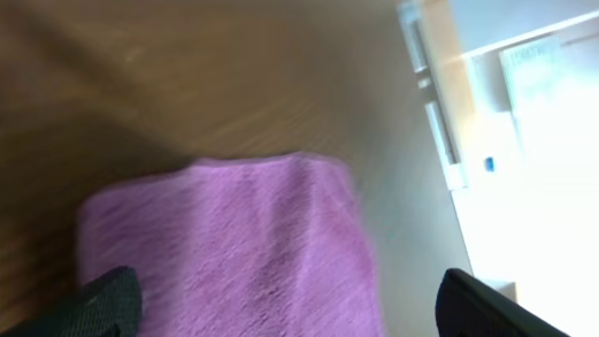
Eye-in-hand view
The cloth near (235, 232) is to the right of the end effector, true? No
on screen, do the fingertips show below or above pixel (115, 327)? Above
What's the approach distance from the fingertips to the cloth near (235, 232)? Roughly 3.6in
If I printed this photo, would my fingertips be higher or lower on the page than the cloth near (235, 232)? Lower
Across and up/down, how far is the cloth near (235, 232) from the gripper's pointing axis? 1.0in to the left; 2.1in down
